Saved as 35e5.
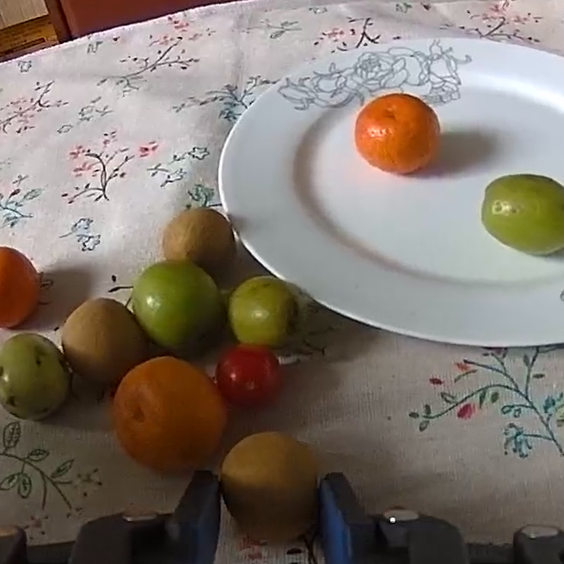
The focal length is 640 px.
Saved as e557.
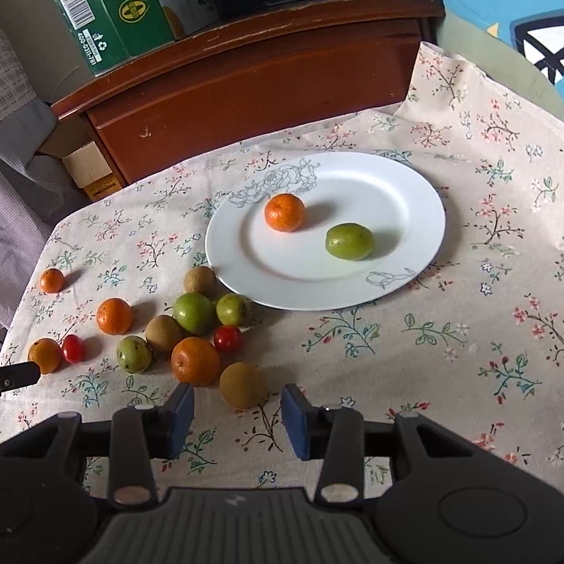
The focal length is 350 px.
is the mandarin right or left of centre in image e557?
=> Left.
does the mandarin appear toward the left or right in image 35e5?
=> Right.
